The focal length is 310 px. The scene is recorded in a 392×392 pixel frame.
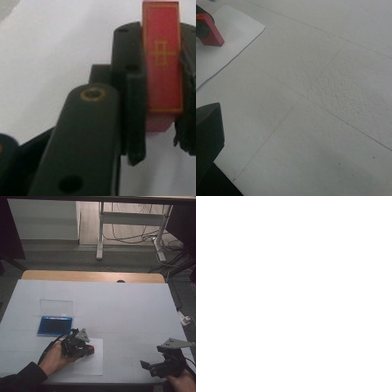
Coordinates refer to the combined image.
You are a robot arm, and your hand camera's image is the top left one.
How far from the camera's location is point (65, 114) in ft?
0.242

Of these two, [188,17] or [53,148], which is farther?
[188,17]

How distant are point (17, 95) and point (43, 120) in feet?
0.046

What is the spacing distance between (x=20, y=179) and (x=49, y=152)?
0.037 ft

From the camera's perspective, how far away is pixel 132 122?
8.8cm

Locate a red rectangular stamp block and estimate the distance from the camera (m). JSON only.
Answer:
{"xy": [161, 60], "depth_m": 0.098}

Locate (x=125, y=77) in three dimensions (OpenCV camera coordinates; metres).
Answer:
(0.008, -0.006, 0.086)

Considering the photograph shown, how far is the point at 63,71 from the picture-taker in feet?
0.413

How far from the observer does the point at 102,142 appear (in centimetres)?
6.4

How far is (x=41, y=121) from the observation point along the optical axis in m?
0.121

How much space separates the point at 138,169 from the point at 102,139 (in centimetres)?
5.6

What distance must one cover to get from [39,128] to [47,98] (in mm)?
12

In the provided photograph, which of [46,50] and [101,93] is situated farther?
[46,50]

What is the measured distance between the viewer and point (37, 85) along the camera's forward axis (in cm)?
12.5

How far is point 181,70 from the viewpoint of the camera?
9.6 cm

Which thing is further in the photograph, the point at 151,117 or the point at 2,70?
the point at 2,70

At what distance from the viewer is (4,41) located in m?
0.129

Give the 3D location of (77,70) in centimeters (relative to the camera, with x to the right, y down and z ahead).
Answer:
(-0.8, -1.1, 12.6)
